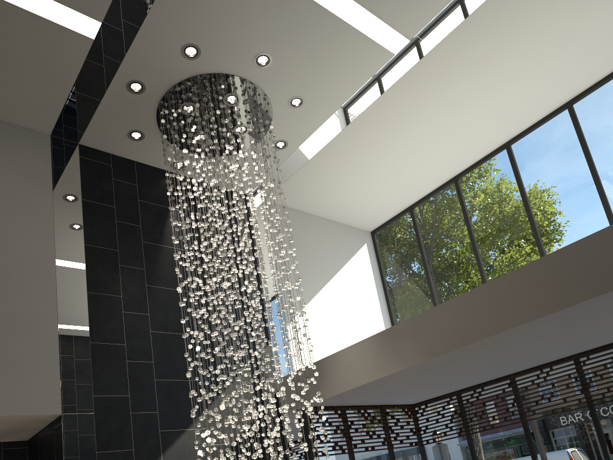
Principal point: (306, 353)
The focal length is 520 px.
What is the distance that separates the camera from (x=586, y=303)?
4222 mm

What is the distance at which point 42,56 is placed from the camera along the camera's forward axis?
4.76m

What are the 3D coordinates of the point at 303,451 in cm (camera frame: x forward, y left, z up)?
(658, 3, -125)

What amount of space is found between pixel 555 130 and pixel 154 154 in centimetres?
515

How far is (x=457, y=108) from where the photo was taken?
6.38 metres

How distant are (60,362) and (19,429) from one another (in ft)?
2.76

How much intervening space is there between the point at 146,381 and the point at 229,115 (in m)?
2.91

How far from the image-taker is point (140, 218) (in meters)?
6.10

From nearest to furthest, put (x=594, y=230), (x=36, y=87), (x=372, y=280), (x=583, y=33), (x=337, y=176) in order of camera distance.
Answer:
(x=36, y=87), (x=583, y=33), (x=594, y=230), (x=337, y=176), (x=372, y=280)

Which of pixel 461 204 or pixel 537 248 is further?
pixel 461 204

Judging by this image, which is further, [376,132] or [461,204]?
[461,204]

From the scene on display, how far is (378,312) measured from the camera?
28.0ft

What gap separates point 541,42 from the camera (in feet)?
18.4

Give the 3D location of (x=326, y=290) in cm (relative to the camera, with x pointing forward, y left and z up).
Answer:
(785, -31, 97)

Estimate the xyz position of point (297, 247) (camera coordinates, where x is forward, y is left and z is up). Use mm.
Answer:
(7727, 139, 1592)

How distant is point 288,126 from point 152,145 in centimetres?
163

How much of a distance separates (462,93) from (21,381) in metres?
5.76

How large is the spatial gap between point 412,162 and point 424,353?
11.1 feet

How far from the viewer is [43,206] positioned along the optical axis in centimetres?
538

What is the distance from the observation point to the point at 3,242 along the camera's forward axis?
197 inches

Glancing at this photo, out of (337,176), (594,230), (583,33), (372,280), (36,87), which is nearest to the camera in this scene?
(36,87)

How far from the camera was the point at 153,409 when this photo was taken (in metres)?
5.46

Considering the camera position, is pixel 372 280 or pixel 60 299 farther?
pixel 372 280
